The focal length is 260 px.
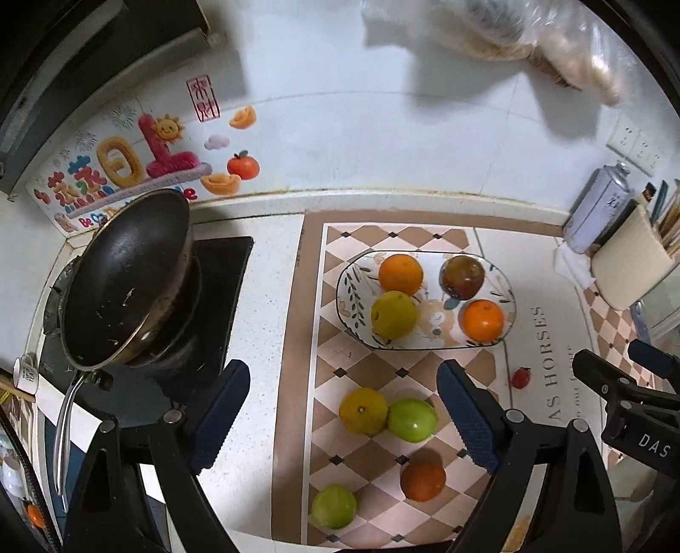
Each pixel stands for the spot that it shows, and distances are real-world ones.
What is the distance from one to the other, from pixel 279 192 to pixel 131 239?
307mm

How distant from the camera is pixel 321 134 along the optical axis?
1.174 feet

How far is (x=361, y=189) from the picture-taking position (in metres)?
0.456

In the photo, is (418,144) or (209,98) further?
(418,144)

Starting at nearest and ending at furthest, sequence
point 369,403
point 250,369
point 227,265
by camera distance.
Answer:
1. point 369,403
2. point 250,369
3. point 227,265

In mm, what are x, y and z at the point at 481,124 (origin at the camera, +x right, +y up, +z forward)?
(222, 261, 310)

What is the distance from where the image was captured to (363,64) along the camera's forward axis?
9.90 inches

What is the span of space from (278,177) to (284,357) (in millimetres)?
312

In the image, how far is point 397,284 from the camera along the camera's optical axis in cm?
34.9

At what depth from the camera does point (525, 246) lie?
43.2 centimetres

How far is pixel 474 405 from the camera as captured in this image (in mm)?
75

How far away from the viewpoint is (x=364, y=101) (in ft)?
1.002

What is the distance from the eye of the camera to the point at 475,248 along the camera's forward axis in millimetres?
432

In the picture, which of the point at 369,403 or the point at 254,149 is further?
the point at 254,149

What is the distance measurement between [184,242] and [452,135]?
422 mm

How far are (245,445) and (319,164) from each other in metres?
0.453

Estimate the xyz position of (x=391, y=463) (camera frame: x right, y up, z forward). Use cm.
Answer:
(6.3, -22.1, 27.5)

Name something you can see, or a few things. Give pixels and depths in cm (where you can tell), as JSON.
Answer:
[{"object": "bag", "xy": [531, 38]}, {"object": "green apple", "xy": [412, 419], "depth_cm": 25.8}, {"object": "wall", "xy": [340, 128], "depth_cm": 34.7}]
